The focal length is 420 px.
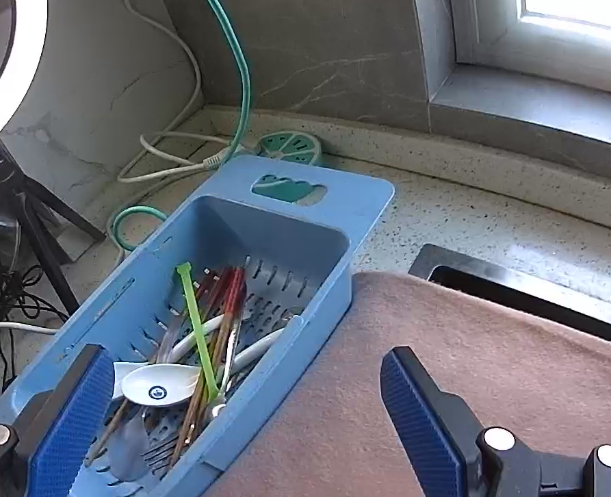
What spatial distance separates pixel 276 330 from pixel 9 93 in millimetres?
323

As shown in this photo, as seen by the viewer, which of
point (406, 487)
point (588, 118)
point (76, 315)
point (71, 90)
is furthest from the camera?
point (71, 90)

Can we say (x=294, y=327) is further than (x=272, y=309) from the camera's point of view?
No

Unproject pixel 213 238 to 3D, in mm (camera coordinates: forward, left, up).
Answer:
(411, 90, 10)

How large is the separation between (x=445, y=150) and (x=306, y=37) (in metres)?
0.195

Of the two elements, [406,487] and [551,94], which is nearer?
[406,487]

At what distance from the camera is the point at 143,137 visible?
54.7 cm

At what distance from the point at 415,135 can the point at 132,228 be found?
1.207ft

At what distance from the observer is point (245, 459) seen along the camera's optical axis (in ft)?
0.831

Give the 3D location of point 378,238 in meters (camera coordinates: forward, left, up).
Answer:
(0.417, -0.073, 0.010)

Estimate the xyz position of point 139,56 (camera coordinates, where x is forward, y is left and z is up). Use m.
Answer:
(0.497, 0.218, 0.261)

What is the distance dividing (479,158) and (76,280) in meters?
0.491

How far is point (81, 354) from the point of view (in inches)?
3.94

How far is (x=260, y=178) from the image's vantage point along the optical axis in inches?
15.14

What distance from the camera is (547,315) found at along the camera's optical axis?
1.035 ft

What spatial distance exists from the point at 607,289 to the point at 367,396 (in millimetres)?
245

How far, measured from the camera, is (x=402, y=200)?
44.6 centimetres

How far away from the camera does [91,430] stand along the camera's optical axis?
0.295 feet

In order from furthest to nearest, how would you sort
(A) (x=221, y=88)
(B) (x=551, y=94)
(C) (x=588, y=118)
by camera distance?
(A) (x=221, y=88) > (B) (x=551, y=94) > (C) (x=588, y=118)

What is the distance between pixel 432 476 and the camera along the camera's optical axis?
0.259ft

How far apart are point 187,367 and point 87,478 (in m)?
0.125

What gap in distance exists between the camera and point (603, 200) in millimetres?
338

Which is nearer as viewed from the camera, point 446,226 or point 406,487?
point 406,487
